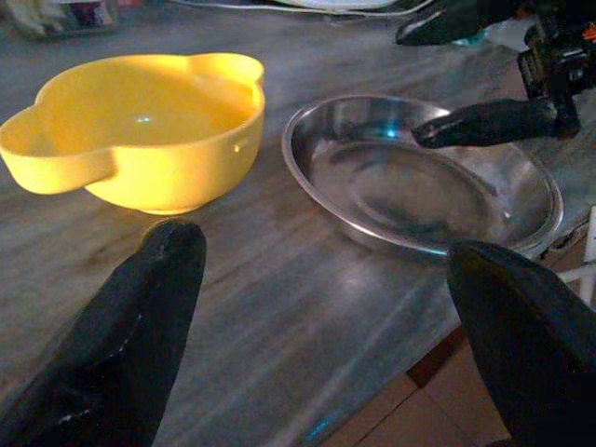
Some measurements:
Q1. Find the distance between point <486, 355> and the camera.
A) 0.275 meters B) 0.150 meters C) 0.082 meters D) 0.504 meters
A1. C

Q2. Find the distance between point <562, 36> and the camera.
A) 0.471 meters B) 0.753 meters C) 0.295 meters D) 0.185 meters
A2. D

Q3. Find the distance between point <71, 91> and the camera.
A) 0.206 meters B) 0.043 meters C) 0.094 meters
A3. A

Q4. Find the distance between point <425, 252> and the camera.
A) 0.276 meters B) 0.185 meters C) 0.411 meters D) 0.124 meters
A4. B

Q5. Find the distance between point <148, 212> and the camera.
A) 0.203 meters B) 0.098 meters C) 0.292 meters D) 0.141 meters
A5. A

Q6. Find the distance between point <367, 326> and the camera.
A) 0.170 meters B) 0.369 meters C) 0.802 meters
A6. A

